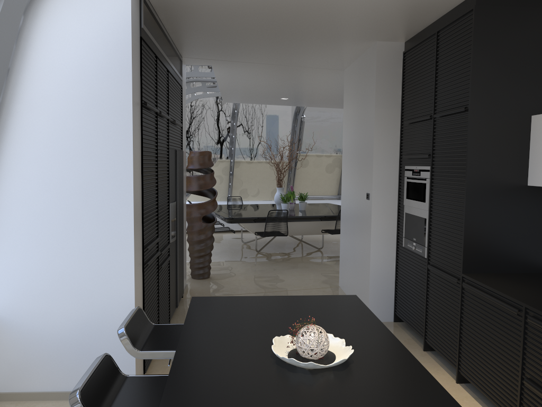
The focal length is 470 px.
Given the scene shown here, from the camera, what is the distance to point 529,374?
8.97 ft

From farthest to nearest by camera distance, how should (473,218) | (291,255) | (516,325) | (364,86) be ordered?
(291,255), (364,86), (473,218), (516,325)

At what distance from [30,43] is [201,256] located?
4.05m

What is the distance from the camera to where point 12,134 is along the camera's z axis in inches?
123

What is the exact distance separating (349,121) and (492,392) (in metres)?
3.64

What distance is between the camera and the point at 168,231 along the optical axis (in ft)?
15.3

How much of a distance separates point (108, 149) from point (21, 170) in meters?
0.60

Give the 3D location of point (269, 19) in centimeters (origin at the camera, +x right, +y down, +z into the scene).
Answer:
(-1, -159, 406)

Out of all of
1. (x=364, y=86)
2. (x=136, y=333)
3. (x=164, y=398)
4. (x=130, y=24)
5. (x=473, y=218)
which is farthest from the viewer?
(x=364, y=86)

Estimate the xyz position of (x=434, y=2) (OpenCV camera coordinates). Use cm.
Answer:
(125, -154, 359)

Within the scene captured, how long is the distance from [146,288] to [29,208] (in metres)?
1.04

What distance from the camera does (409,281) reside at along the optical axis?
4557 millimetres

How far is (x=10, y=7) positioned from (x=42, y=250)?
158cm

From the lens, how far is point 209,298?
110 inches

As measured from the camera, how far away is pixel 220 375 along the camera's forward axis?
1.78 metres

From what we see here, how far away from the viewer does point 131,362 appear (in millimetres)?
3289

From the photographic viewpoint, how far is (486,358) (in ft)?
10.5

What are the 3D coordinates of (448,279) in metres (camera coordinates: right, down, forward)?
(1.42, 0.61, 3.75)

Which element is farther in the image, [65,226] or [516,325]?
[65,226]

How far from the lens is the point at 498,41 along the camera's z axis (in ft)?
11.1

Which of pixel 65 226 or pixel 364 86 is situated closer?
pixel 65 226

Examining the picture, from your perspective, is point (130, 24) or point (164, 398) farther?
point (130, 24)

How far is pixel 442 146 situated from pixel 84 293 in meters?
2.98
